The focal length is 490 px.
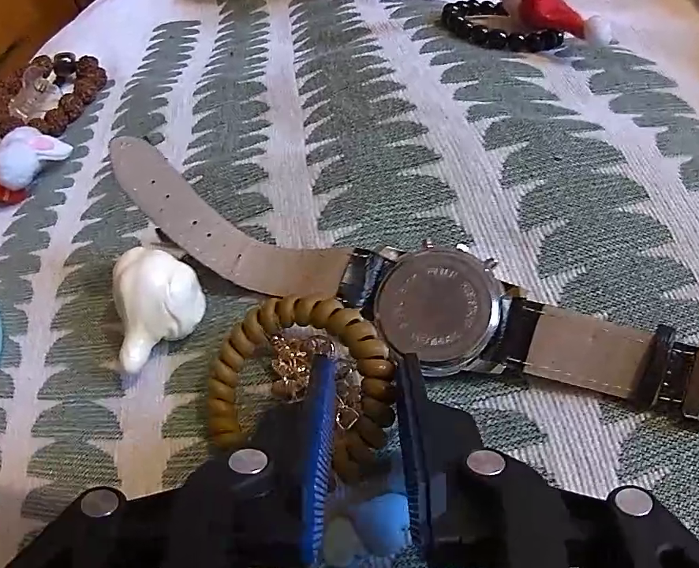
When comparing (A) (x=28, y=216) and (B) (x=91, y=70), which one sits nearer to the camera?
(A) (x=28, y=216)

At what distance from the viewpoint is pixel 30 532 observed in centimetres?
12.8

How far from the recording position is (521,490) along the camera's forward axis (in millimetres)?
70

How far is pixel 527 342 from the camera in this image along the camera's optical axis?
124 millimetres

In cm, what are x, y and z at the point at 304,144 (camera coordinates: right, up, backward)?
(-1.9, 5.7, -19.5)

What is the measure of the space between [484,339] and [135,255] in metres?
0.11

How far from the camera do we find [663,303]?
0.403ft

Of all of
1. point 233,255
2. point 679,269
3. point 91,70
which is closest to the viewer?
point 679,269

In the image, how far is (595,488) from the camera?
4.13 inches

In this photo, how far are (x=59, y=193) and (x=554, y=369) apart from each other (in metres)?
0.26

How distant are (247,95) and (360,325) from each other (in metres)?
0.17

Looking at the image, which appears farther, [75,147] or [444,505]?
[75,147]

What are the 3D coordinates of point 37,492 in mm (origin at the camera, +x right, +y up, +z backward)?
(-111, -77, -138)

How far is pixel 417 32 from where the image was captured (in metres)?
0.23

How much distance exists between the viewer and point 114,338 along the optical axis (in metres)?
0.17

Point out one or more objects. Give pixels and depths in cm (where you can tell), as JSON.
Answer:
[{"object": "light blue heart hair clip", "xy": [362, 530], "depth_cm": 10.5}, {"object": "black bead bracelet", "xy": [487, 37]}, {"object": "watch", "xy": [442, 305], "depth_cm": 13.4}, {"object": "white shell clip", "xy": [155, 305], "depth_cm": 14.5}, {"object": "tan coil hair tie", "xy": [297, 365]}, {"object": "small Santa hat", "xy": [550, 5], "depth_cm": 19.5}]

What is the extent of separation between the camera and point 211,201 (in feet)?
0.64

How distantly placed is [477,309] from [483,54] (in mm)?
138
